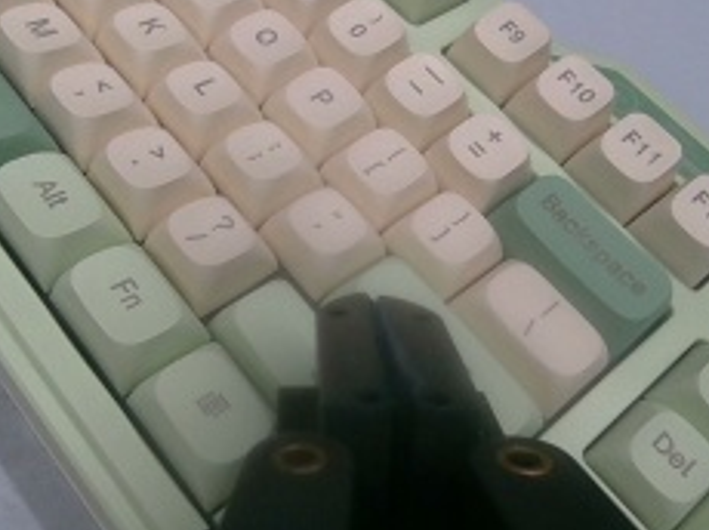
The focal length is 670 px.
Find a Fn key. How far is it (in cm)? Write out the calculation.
Location: (121, 294)
Opposite edges: (87, 259), (163, 364)
Apparent size = √((163 - 87)² + (364 - 259)²) = 130 px
True size ≈ 2.2 cm
Depth = focal length · true size / apparent size = 670 · 2.2 / 130 = 11.3 cm
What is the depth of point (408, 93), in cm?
13.7
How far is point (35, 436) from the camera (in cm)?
12.4
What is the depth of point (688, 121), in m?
0.156
